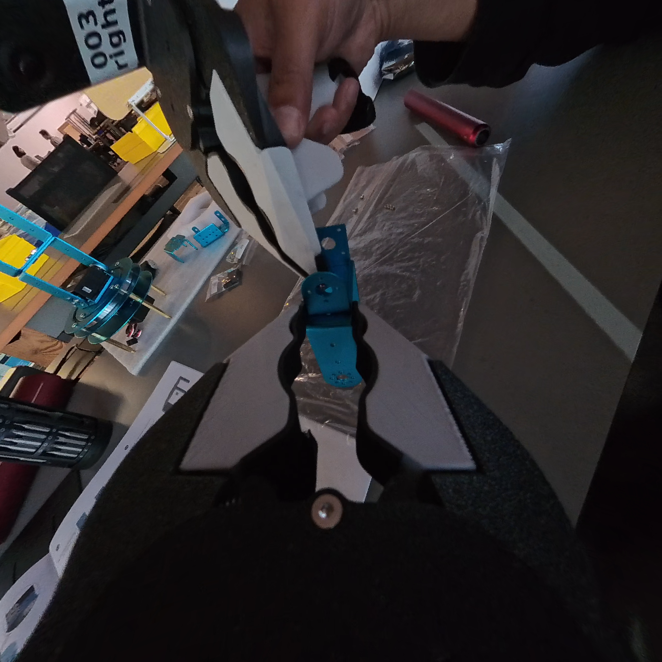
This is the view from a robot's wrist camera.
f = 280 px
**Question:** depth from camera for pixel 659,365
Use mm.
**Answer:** 135

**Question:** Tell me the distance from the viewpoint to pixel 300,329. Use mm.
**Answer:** 121

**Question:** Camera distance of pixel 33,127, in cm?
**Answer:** 480.7

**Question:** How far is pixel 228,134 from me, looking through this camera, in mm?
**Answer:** 135

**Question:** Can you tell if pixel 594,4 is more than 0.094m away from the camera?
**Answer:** yep

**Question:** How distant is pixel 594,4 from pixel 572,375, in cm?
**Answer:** 26.1

